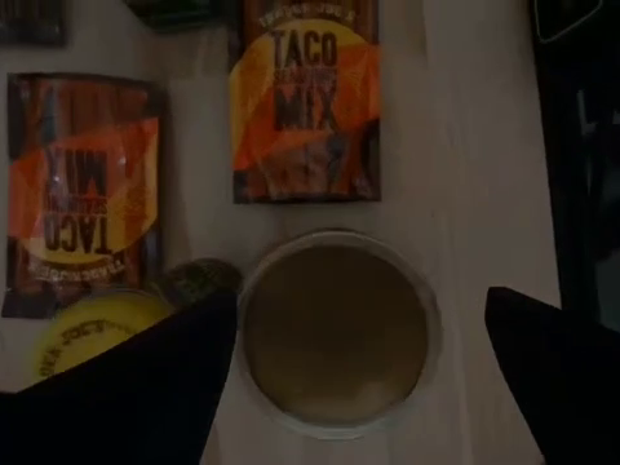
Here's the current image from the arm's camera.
After a horizontal flip of the picture, which one should I tell a viewer is the rightmost, the tan-lidded jar near (336,330) or the yellow-lidded jar near (91,342)?

the yellow-lidded jar

If this image were shown on a transparent display and viewed from its back, is the yellow-lidded jar near (91,342) to the right or left of the tan-lidded jar near (336,330)?

right

